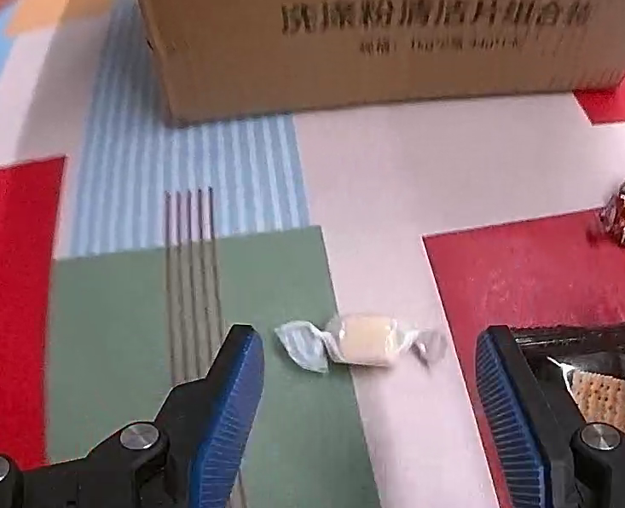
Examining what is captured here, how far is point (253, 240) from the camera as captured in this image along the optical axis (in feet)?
0.656

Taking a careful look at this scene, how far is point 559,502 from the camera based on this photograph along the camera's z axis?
0.222 ft

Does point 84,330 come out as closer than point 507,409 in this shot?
No

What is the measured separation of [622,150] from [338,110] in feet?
0.462

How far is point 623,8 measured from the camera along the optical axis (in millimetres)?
184

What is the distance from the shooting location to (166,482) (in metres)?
0.077

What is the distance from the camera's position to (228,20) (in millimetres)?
178

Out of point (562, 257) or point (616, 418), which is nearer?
point (616, 418)

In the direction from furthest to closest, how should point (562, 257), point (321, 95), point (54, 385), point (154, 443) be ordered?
point (321, 95)
point (562, 257)
point (54, 385)
point (154, 443)

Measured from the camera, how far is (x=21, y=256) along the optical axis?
0.649ft

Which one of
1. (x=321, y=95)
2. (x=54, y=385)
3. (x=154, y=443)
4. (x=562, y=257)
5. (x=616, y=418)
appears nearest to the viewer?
(x=154, y=443)

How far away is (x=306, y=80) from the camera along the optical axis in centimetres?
21.2

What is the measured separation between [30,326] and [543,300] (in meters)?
0.197

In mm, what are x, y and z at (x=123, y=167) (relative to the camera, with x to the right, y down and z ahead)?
(-84, -36, 219)

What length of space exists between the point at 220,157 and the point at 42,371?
0.377 ft

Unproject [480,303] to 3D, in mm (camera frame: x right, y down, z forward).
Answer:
(61, 19, 185)

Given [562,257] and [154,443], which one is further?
[562,257]

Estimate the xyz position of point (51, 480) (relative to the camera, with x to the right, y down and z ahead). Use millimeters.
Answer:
(-46, 40, 77)

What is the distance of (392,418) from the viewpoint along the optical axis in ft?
0.545

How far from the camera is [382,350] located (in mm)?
169

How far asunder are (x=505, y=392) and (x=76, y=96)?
0.242 m

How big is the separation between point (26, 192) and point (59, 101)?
57mm

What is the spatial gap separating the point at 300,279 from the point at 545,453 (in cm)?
12.6
